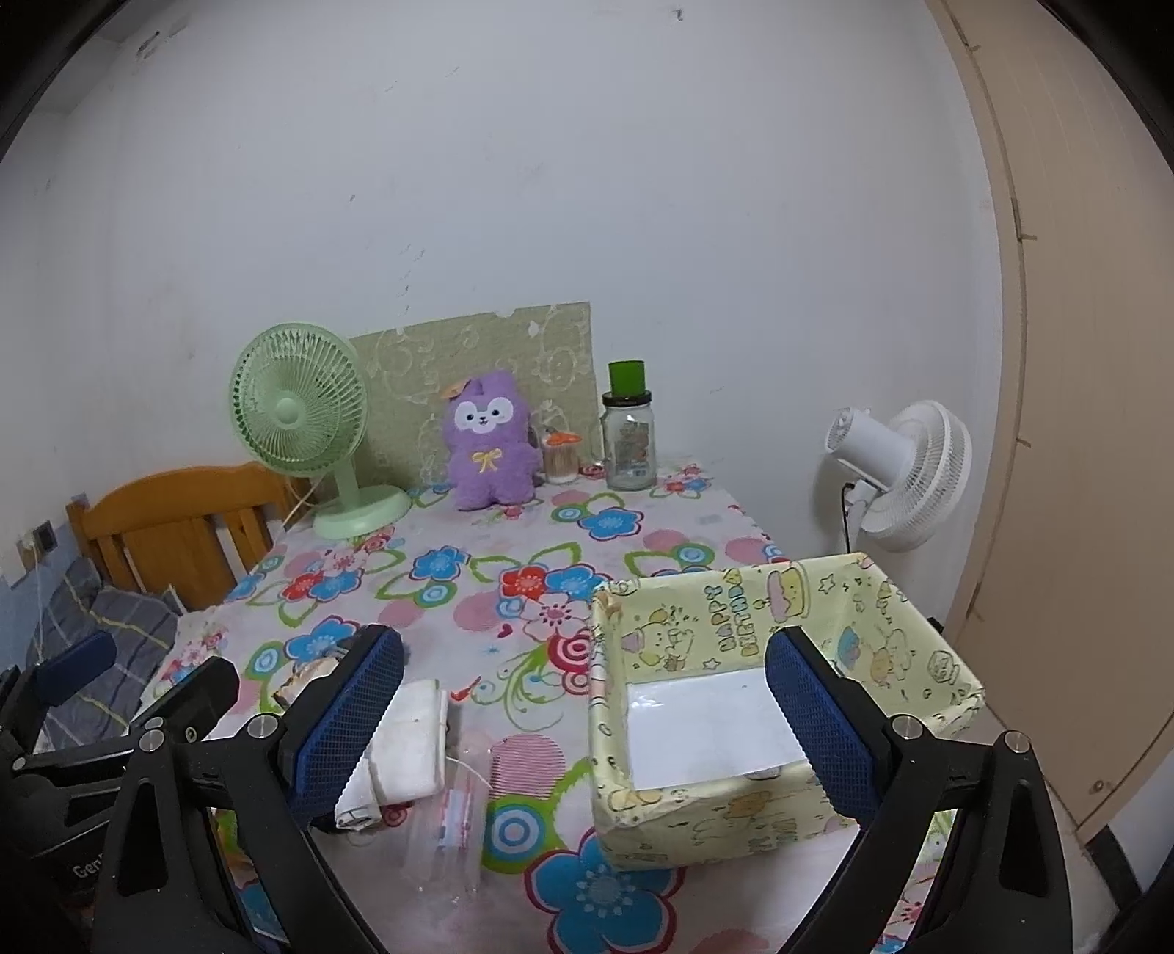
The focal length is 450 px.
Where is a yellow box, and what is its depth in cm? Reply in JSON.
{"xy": [658, 627], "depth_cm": 28.6}
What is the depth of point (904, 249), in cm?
65.9
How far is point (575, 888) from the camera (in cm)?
17.7
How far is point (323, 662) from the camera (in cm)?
29.6
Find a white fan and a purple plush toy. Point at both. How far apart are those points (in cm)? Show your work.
White fan: at (910, 461), depth ~ 62.5 cm
Purple plush toy: at (495, 465), depth ~ 63.9 cm
Difference across the image ~ 68.6 cm
Depth difference = 63.9 - 62.5 = 1.4 cm
Straight-line distance = sqrt(difference across the image**2 + depth difference**2) = sqrt(68.6**2 + 1.4**2) = 68.6 cm
